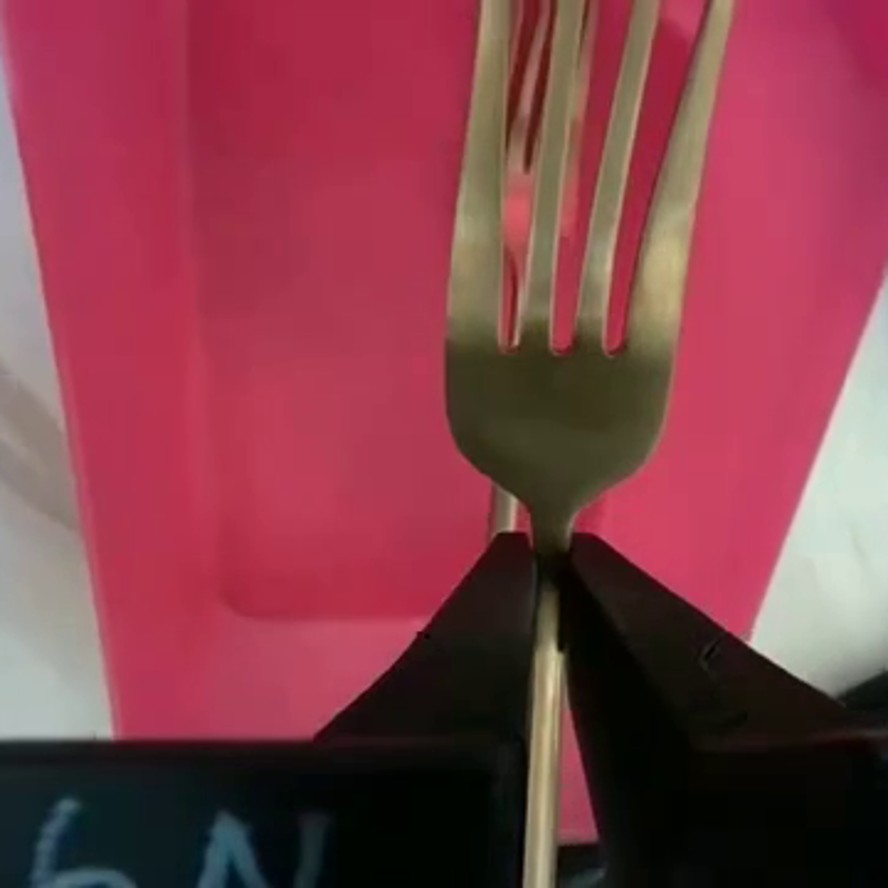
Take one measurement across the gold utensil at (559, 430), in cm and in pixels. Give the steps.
Real size ~ 2.4 cm
Opposite edges: (450, 413), (652, 446)
Size in pixels = sqrt((652 - 450)**2 + (446 - 413)**2) = 205 px
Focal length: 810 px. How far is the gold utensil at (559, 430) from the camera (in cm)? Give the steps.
Distance from the camera = focal length * real size / size in pixels = 810 * 2.4 / 205 = 9.5 cm
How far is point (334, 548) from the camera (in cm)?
21.9
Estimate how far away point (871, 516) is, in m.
0.246
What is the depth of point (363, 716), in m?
0.062
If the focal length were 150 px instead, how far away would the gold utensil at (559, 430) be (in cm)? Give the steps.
Distance from the camera = focal length * real size / size in pixels = 150 * 2.4 / 205 = 1.8 cm
